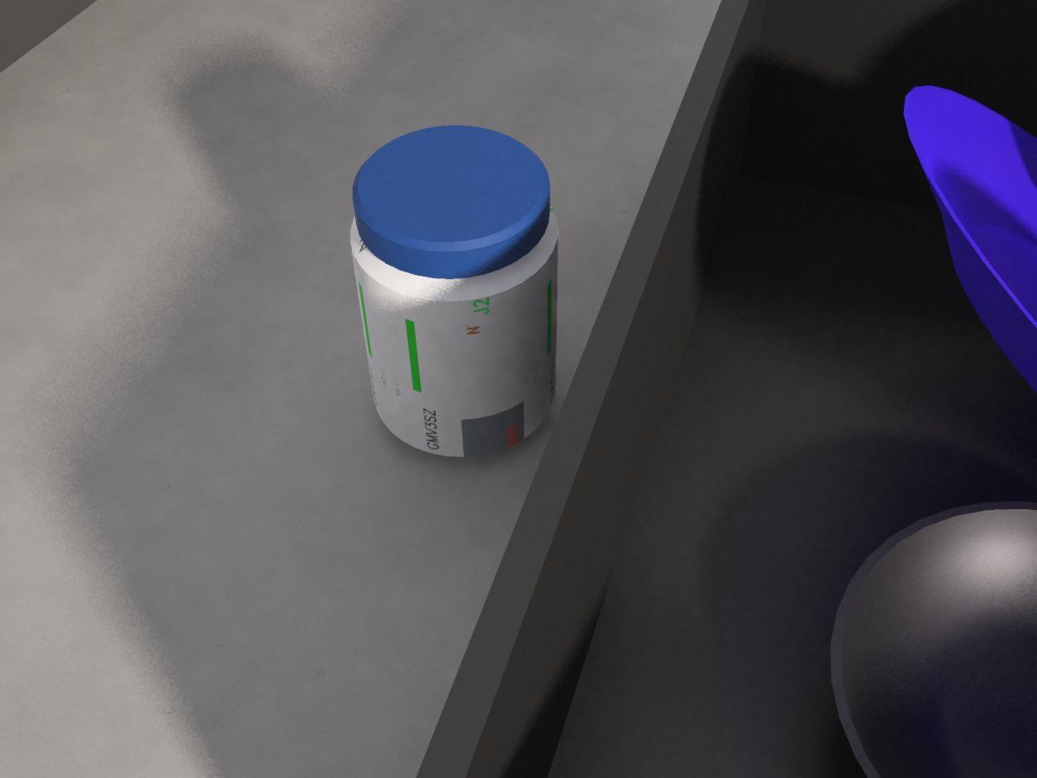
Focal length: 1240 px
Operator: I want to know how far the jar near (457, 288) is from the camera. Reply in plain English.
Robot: From the lens, the jar near (457, 288) is about 0.382 meters away.
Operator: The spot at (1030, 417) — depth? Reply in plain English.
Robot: The distance from the camera to the spot at (1030, 417) is 0.452 meters.
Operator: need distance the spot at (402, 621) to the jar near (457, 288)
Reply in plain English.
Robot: The estimated distance from the jar near (457, 288) to the spot at (402, 621) is 0.110 meters.
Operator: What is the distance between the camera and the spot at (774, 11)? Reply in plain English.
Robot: The camera sees the spot at (774, 11) at a depth of 0.487 meters.
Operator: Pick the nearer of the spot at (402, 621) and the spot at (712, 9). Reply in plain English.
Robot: Weighing the spot at (402, 621) against the spot at (712, 9) for camera distance, the nearer is the spot at (402, 621).
